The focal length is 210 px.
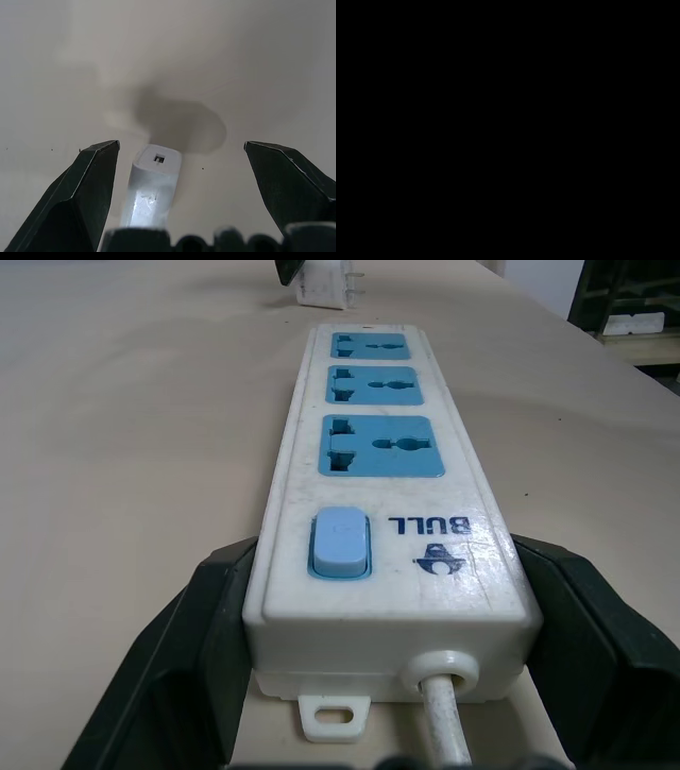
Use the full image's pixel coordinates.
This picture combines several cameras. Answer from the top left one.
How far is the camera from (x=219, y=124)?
122 millimetres

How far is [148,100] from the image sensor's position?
121mm

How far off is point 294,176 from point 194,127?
0.06 m

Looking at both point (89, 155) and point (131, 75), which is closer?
point (89, 155)

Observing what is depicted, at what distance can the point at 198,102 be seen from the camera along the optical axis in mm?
120

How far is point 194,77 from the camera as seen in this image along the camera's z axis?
0.386ft

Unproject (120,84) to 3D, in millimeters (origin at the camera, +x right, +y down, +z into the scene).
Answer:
(-26, -24, 120)

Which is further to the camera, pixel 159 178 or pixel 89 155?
pixel 159 178

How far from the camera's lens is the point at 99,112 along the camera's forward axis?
0.405 feet

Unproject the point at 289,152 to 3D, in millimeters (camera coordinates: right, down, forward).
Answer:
(46, 10, 76)

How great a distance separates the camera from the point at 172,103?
0.396 ft

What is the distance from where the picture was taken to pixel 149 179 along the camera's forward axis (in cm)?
10.0

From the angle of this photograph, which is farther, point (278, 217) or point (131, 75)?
point (131, 75)

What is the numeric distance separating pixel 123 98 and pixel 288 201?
0.09m

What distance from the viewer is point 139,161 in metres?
0.10

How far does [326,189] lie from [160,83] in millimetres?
88
